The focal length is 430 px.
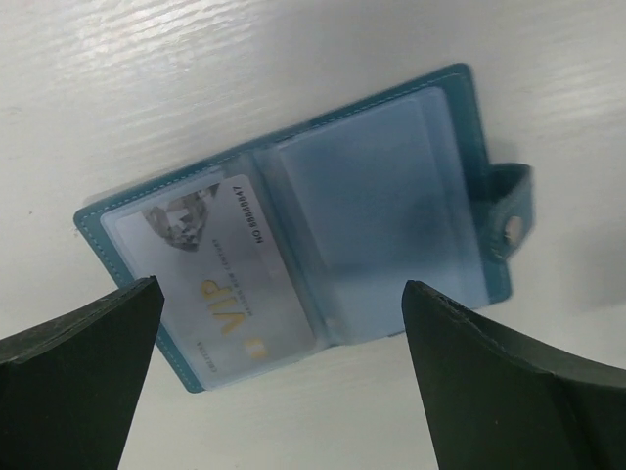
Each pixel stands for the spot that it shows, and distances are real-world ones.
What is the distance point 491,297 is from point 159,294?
0.448 ft

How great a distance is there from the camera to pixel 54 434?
0.270ft

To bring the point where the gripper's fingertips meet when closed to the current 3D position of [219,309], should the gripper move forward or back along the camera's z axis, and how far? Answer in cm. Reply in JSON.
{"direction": "forward", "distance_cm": 3.0}

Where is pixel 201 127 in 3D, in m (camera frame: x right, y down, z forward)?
(-0.042, -0.040, 0.158)

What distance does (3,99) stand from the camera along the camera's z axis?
150mm

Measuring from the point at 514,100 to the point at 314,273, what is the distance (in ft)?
0.326

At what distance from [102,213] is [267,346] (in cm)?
8.9

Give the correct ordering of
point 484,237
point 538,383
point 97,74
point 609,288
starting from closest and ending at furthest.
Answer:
point 538,383, point 97,74, point 484,237, point 609,288

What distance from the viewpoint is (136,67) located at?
0.148 m

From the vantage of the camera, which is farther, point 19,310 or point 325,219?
point 19,310

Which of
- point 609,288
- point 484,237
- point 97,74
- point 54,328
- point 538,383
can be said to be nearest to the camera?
point 538,383

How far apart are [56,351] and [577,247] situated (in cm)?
19.6

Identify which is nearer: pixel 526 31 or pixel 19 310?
pixel 526 31

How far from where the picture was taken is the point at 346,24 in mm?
145

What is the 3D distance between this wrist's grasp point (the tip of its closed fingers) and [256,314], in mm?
39

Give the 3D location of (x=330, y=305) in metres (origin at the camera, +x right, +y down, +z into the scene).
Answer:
(0.007, 0.030, 0.182)

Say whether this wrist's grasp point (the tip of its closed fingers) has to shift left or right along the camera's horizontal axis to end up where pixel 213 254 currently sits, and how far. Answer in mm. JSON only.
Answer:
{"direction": "left", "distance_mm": 29}

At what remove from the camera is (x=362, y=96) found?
0.155 meters

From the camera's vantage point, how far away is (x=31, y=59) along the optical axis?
145mm

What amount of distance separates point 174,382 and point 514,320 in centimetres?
16.9

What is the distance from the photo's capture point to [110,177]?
0.164 meters

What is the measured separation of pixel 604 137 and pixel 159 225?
174mm

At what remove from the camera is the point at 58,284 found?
0.184m

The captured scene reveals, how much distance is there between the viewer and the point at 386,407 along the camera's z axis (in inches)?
8.81

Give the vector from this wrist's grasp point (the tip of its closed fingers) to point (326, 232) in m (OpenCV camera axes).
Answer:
(0.016, -0.019, 0.019)

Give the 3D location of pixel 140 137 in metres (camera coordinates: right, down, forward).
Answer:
(-0.066, -0.037, 0.158)

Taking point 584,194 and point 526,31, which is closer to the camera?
point 526,31
